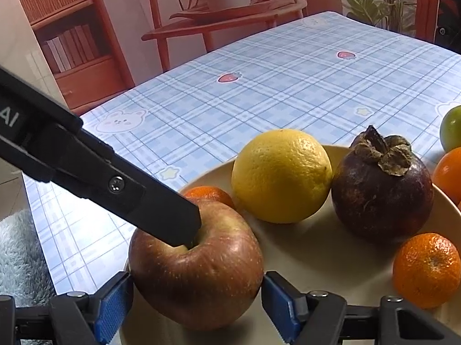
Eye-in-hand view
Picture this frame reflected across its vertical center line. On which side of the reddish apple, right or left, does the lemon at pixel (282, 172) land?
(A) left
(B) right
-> (A) left
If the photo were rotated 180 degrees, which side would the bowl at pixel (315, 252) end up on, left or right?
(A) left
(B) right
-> (A) left
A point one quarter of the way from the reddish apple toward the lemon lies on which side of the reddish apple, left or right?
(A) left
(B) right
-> (B) right
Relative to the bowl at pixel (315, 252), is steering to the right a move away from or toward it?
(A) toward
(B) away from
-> (A) toward
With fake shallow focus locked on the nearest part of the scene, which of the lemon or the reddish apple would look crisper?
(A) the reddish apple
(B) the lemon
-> (A) the reddish apple
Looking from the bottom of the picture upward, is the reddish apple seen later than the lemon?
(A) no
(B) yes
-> (A) no
